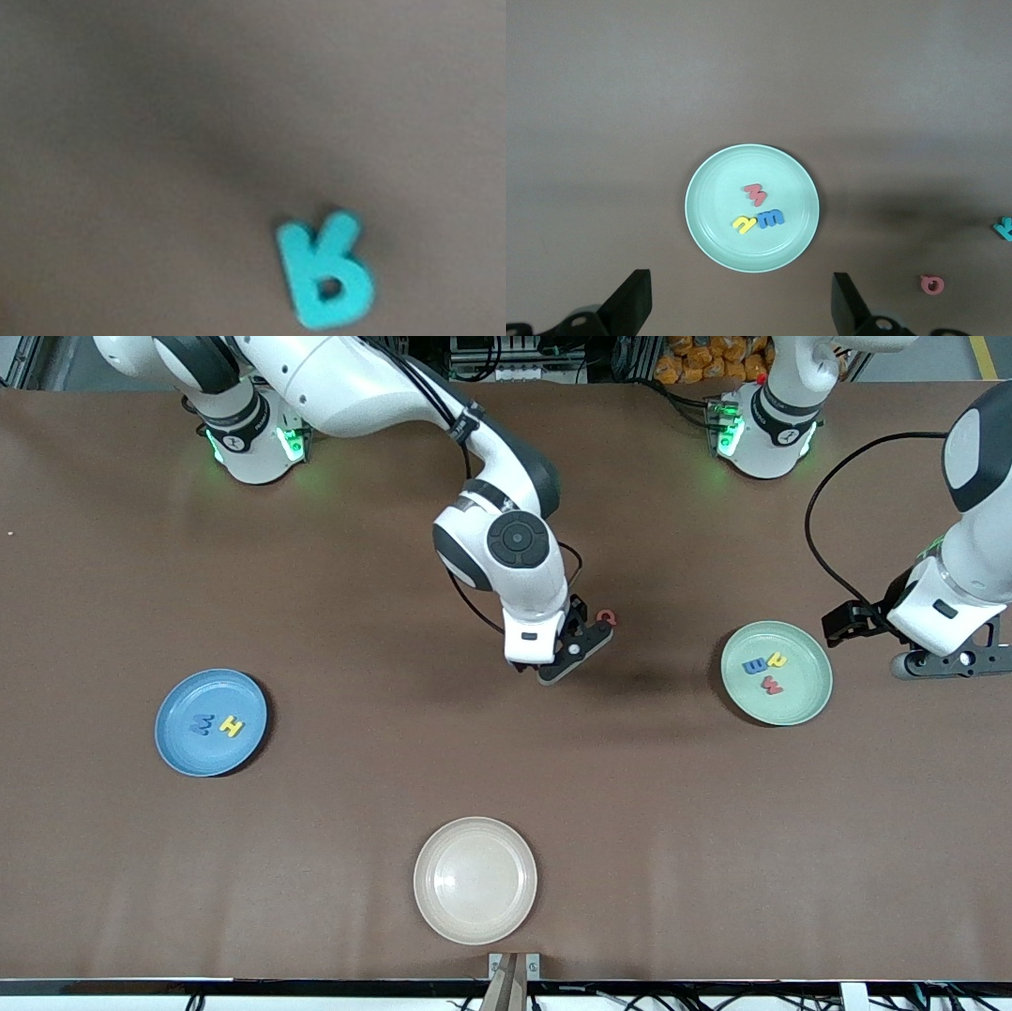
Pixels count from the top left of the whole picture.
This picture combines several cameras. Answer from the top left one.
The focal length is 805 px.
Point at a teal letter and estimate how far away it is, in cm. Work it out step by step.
Position in the image: (324, 272)
Endpoints: (317, 227), (339, 326)
Size in pixels = sqrt((339 - 317)^2 + (326 - 227)^2) = 101 px
True size ≈ 3.2 cm
Distance = focal length * true size / size in pixels = 805 * 3.2 / 101 = 25.5 cm
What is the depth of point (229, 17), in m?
0.264
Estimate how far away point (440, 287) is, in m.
0.258
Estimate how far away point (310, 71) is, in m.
0.261
